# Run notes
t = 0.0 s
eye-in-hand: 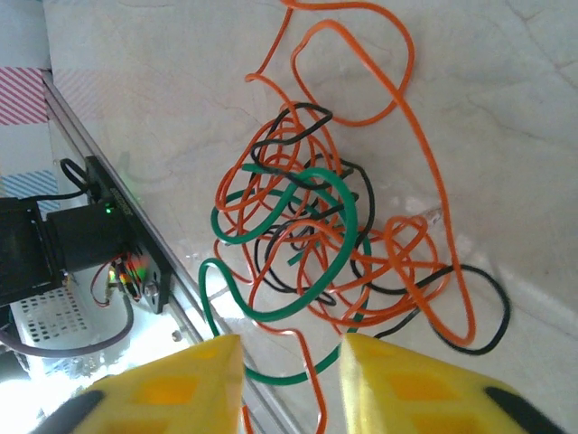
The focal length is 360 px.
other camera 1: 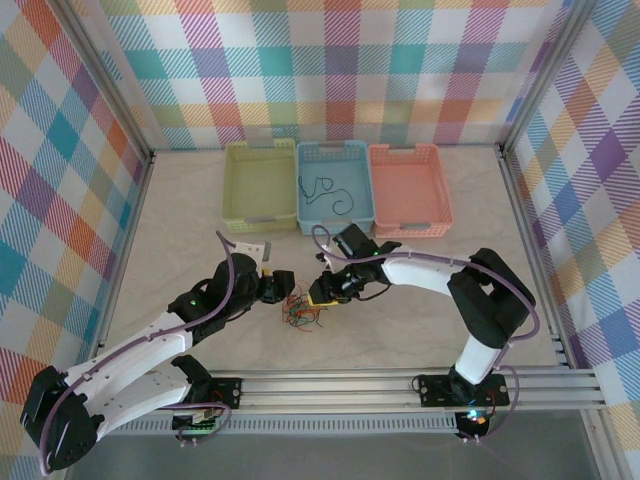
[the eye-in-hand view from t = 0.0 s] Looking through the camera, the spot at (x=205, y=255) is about 25.5 cm away.
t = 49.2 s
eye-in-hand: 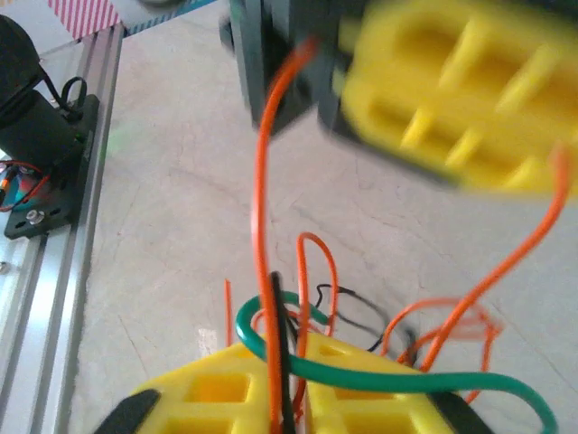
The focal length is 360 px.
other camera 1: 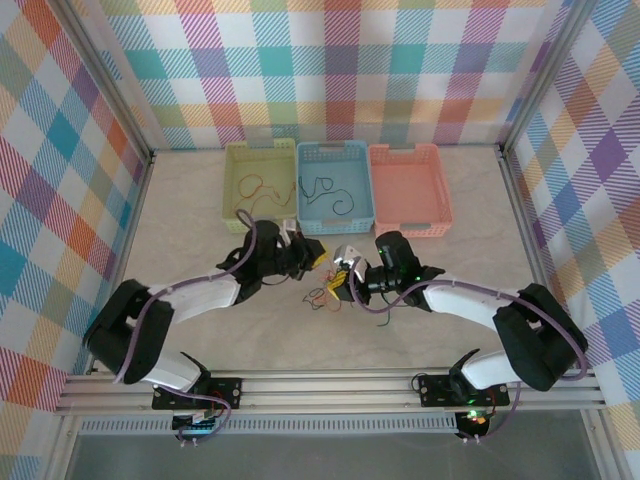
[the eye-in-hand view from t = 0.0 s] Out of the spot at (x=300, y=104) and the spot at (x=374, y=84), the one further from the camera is the spot at (x=300, y=104).
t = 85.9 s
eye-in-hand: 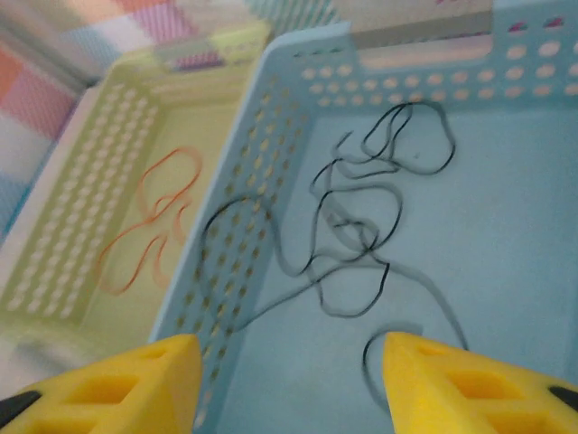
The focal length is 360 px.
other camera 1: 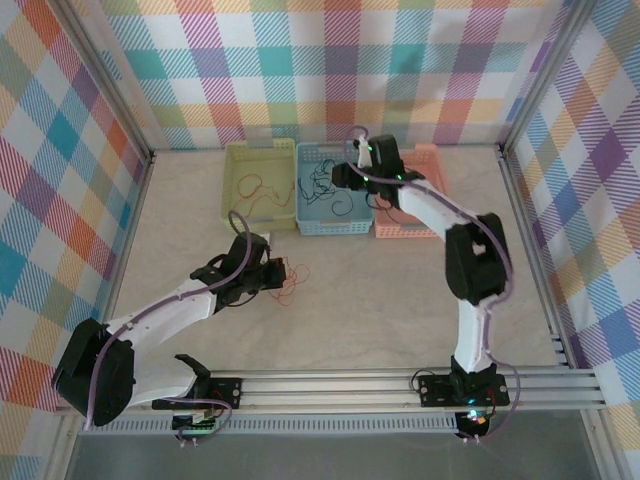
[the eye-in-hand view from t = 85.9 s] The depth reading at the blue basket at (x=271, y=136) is 26.9 cm.
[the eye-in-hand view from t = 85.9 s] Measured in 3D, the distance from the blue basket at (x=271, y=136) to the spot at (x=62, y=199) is 22.6 cm.
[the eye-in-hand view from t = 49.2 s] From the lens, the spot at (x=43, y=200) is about 32.6 cm away.
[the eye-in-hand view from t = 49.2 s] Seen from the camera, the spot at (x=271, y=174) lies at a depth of 28.4 cm.
